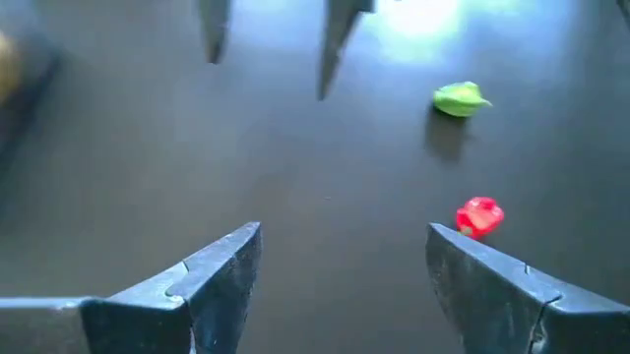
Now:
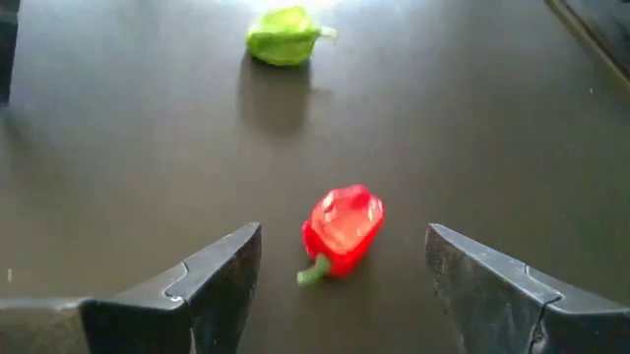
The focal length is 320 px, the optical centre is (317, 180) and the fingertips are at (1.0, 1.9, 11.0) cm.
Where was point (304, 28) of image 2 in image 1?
[473, 100]
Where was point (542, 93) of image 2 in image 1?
out of view
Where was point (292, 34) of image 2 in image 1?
[465, 102]
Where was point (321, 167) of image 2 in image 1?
[465, 183]
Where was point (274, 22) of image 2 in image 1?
[454, 91]
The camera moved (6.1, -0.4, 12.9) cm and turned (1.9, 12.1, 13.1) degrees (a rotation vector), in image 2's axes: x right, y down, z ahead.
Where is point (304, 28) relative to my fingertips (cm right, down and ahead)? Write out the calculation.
Match in image 1: (473, 100)
Lens distortion: small
With the camera's turn undone = (473, 100) rotated by (-1.9, -12.1, -13.1) degrees = (377, 93)
Parallax in x = 377 - 304 = 73 px
Pixels from centre = 377 - 317 = 60 px
Depth = (focal length * move right - pixels from centre * move ahead) / parallax = (320 * 6.1 - 60 * 12.9) / 73 = (1952 - 774) / 73 = 1178 / 73 = 16.1 cm
Right of the camera = (x - centre x) * depth / focal length = (304 - 317) * 16.1 / 320 = -0.7 cm
Down from the camera = (y - centre y) * depth / focal length = (28 - 180) * 16.1 / 320 = -7.6 cm
Offset = (right, down, depth) - fingertips = (-0.7, -7.6, 16.1) - (1.0, 1.9, 11.0) = (-1.7, -9.5, 5.1) cm
Would the fingertips close on that exact spot? no
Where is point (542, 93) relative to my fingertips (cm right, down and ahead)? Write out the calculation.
Match in image 1: out of view, so can't triangulate
Estimated depth ~ 20.6 cm
Right of the camera ~ 14.7 cm
Down from the camera ~ -5.7 cm
Offset = (right, down, depth) - fingertips = (14.7, -5.7, 20.6) - (1.0, 1.9, 11.0) = (13.7, -7.6, 9.6) cm
Would the fingertips close on that exact spot? no
